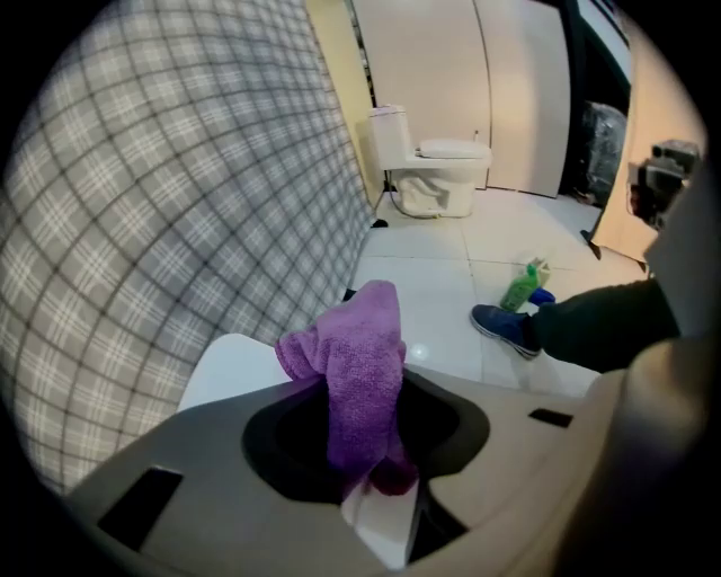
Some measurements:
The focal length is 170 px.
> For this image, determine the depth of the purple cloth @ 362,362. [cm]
7.5
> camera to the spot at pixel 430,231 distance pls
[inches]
30.8
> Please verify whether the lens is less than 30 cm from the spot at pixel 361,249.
no
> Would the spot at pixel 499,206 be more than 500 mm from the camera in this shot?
yes
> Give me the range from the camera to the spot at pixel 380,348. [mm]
80
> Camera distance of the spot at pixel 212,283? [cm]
22.0
